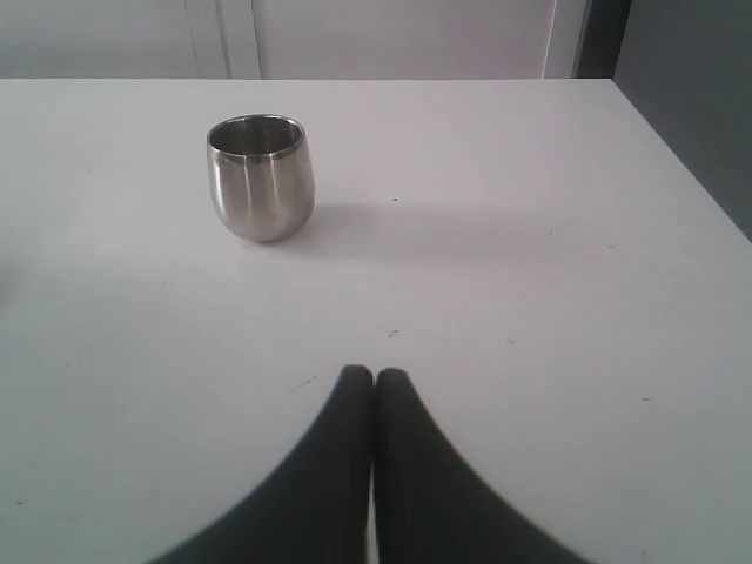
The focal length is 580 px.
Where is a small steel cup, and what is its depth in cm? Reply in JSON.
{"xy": [260, 159], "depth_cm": 38.7}
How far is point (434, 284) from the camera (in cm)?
39.6
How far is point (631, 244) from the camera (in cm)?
43.0
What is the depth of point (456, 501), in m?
0.072
